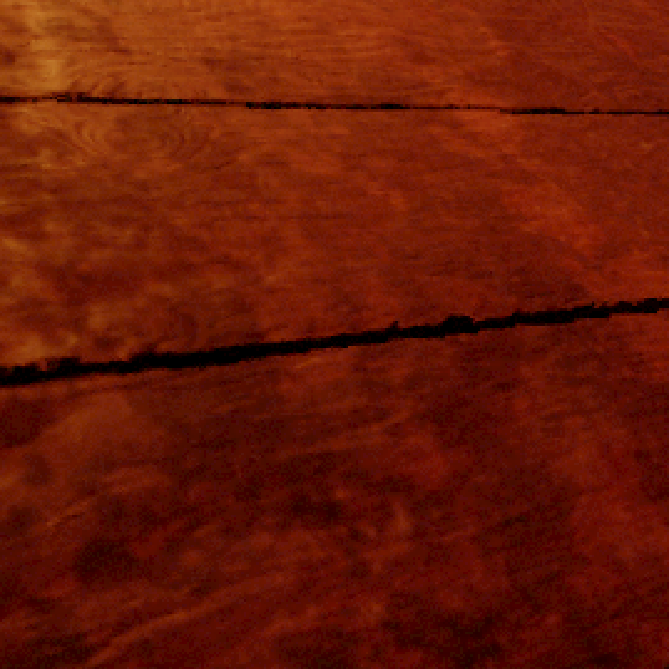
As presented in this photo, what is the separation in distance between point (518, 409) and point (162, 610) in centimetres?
27

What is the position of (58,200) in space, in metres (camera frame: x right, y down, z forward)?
(-0.18, -0.09, 0.49)

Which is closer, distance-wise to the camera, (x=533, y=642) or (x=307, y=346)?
(x=533, y=642)

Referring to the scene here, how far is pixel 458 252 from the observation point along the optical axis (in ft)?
2.01

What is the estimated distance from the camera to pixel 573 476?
525mm

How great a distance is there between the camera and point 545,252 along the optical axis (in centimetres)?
65

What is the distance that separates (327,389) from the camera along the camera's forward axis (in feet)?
1.60

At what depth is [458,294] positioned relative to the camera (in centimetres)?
58

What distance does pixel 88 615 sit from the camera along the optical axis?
358 mm

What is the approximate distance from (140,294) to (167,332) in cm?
3

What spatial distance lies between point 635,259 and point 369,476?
1.15 feet

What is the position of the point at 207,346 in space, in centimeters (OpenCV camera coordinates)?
(-8, 1, 47)

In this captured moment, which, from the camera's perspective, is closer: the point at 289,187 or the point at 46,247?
the point at 46,247

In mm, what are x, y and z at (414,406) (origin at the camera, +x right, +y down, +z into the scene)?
(45, 43, 507)

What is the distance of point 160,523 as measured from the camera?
15.6 inches

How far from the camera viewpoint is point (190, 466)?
42 cm

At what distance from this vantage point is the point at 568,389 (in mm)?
570

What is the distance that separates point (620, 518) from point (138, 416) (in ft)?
0.98

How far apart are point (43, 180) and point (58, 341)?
0.13m

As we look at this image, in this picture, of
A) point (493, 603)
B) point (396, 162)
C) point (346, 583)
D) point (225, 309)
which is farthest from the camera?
point (396, 162)

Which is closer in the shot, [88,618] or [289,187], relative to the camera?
[88,618]

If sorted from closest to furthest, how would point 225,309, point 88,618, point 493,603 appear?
1. point 88,618
2. point 493,603
3. point 225,309

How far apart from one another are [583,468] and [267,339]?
0.21 m
